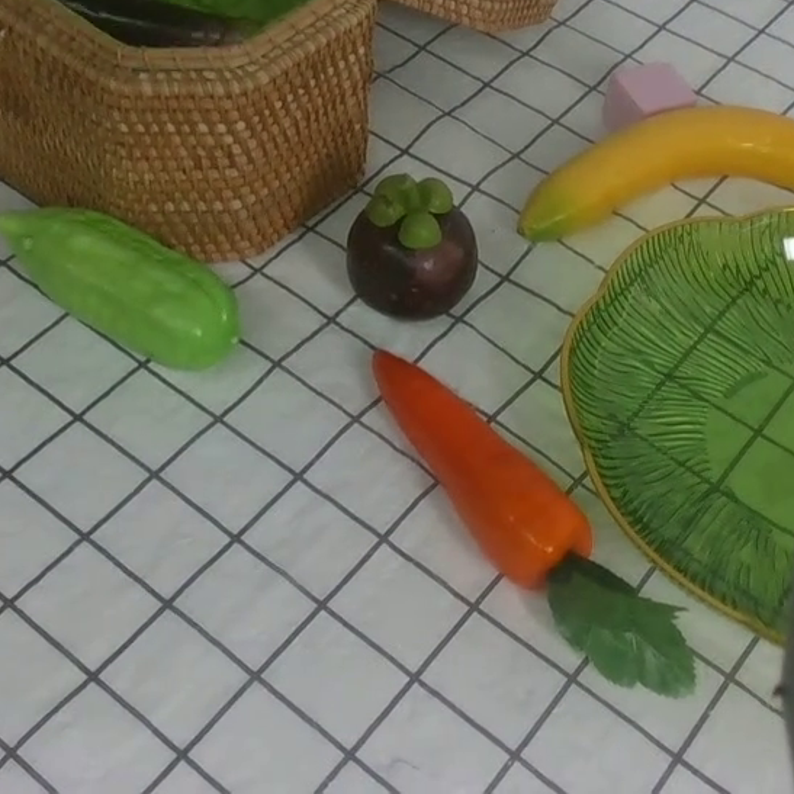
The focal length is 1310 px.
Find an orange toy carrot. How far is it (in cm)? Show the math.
Position in the image: (530, 530)
Endpoints: (373, 370), (688, 691)
Span in pixels = sqrt((688 - 373)^2 + (691 - 370)^2) = 450 px
True span ≈ 19.3 cm
Depth = focal length * true span / span in pixels = 1310 * 19.3 / 450 = 56.2 cm
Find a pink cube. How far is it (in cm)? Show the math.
Position in the image: (646, 87)
Endpoints: (604, 104), (681, 77)
Span in pixels = sqrt((681 - 604)^2 + (104 - 77)^2) = 82 px
True span ≈ 4.4 cm
Depth = focal length * true span / span in pixels = 1310 * 4.4 / 82 = 70.3 cm
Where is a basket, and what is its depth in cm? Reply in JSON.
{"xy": [201, 138], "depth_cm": 59.2}
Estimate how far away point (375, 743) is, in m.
0.500
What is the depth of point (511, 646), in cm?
52.9
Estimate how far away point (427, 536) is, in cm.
56.2
